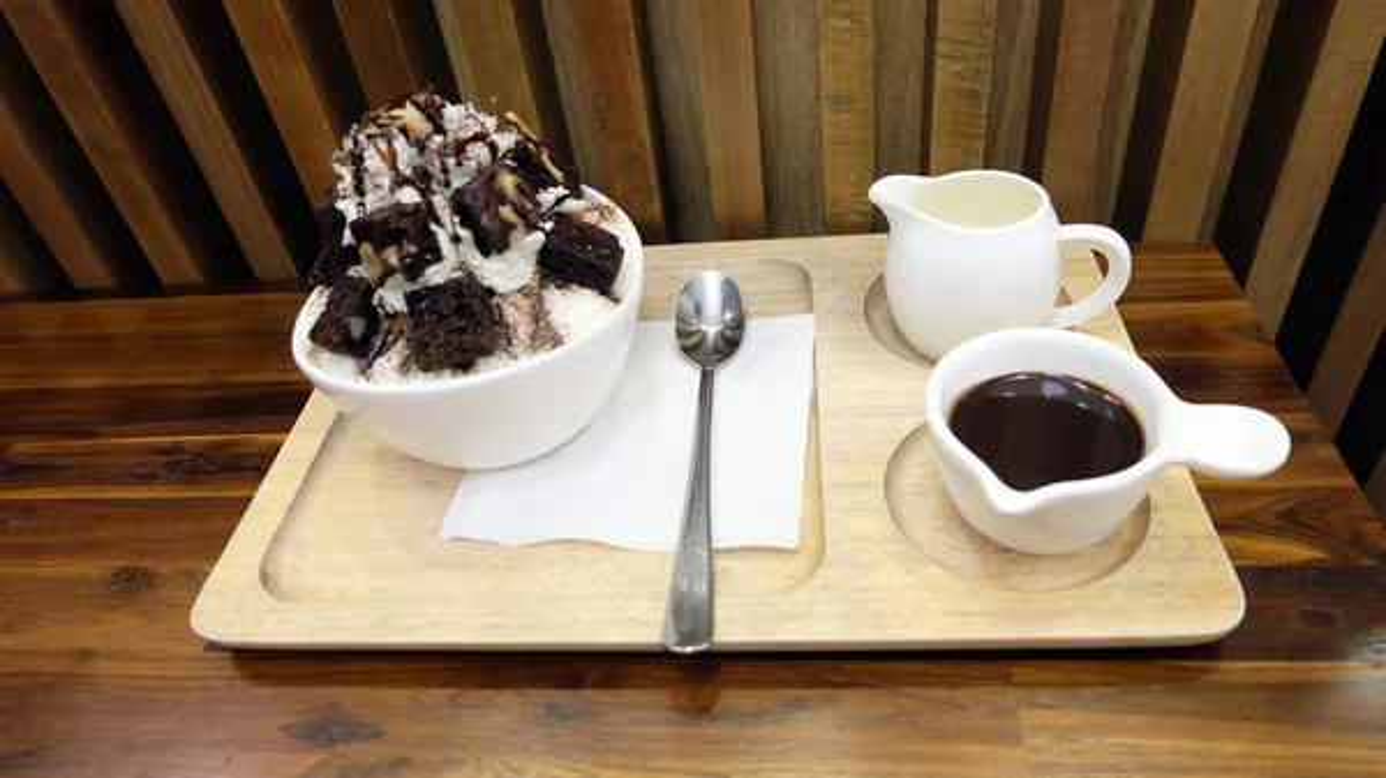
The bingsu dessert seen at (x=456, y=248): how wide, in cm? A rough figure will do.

I'd put it at 13 cm.

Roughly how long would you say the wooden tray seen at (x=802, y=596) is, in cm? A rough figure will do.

Probably 37 cm.

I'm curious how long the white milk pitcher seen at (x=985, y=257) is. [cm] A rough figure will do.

Approximately 10 cm.

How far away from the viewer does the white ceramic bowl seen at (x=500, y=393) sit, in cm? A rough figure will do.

I'd estimate 46 cm.

